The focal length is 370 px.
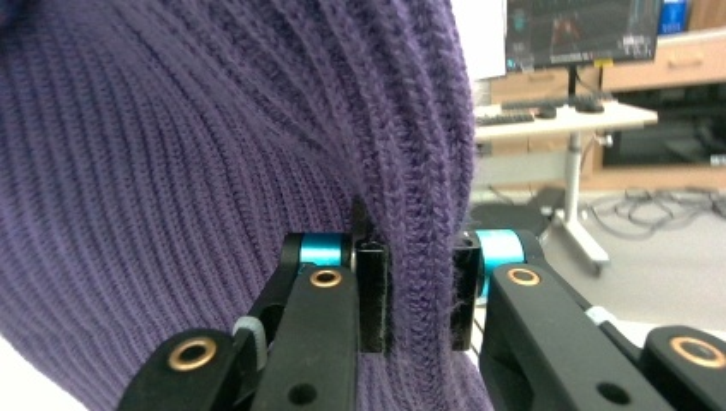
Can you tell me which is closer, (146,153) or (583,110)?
(146,153)

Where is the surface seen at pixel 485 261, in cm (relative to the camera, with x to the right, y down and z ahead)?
(2.9, 1.3, 8.8)

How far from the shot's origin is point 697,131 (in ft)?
6.591

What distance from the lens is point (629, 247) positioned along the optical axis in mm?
1674

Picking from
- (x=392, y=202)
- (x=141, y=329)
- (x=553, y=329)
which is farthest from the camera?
(x=141, y=329)

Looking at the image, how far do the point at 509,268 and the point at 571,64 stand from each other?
177.0cm

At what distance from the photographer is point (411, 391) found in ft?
0.321

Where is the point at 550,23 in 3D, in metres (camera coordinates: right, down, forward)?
(0.768, -0.747, 1.504)

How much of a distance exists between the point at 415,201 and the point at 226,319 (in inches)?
4.65

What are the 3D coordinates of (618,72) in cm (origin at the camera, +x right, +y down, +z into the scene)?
(136.8, -71.1, 196.2)

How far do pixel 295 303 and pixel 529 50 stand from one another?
1797mm

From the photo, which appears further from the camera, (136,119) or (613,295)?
(613,295)

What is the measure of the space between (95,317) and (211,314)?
2.14 inches

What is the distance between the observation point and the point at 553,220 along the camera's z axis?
192.1 centimetres

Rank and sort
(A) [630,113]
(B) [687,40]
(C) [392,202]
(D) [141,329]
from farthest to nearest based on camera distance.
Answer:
(B) [687,40]
(A) [630,113]
(D) [141,329]
(C) [392,202]

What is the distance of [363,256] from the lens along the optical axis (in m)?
0.091

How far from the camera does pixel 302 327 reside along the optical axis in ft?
0.201

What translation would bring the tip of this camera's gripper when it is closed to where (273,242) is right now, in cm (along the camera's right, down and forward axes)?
(-4.2, 0.5, 2.5)

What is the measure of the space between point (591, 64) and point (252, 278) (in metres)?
1.761

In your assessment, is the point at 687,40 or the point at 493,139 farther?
the point at 687,40

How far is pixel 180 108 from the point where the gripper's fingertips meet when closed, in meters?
0.081

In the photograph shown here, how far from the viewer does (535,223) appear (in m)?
1.100

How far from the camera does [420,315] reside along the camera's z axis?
9.2cm

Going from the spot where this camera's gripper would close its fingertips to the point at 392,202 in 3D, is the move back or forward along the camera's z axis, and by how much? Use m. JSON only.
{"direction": "back", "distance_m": 0.027}

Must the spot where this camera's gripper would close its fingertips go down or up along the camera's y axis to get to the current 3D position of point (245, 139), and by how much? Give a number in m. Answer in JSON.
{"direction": "up", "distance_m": 0.030}

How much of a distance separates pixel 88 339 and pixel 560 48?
5.887ft

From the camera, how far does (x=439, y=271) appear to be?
3.50 inches
